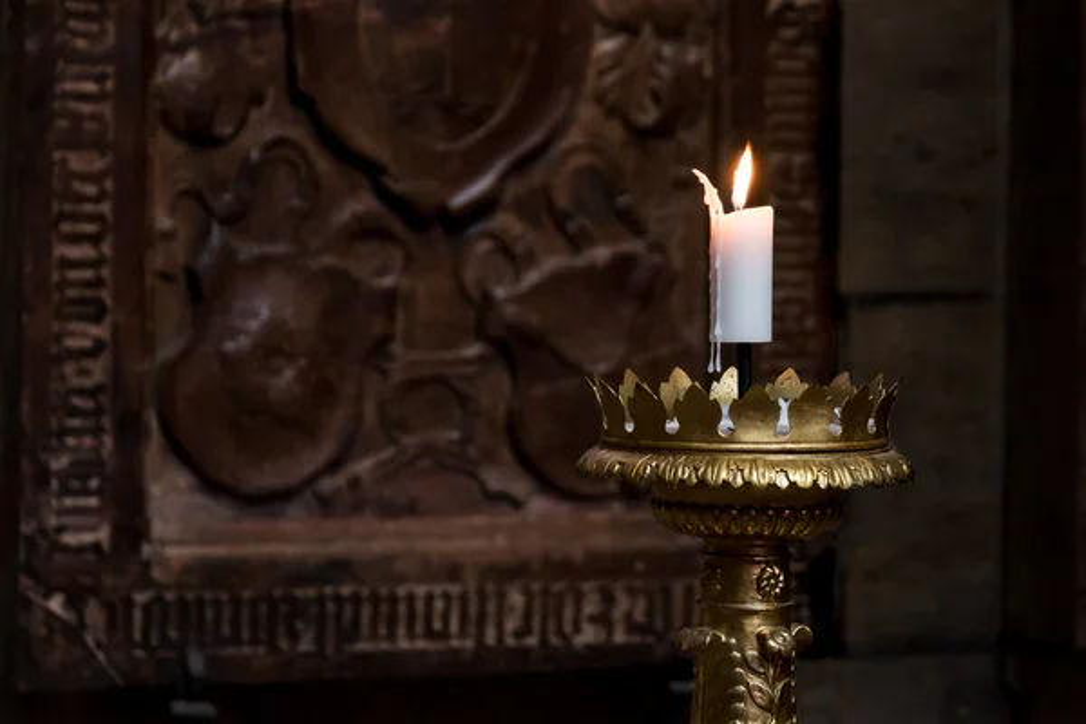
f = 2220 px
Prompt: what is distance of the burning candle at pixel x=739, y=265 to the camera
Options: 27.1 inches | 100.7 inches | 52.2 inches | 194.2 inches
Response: 52.2 inches

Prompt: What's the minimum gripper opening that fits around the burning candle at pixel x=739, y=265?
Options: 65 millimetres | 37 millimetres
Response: 37 millimetres

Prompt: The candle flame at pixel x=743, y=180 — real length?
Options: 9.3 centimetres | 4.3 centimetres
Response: 4.3 centimetres

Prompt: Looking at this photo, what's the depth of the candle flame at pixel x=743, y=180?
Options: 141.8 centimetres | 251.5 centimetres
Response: 141.8 centimetres

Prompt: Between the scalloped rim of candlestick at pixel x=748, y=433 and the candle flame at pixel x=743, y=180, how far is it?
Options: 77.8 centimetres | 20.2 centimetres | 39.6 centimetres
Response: 20.2 centimetres

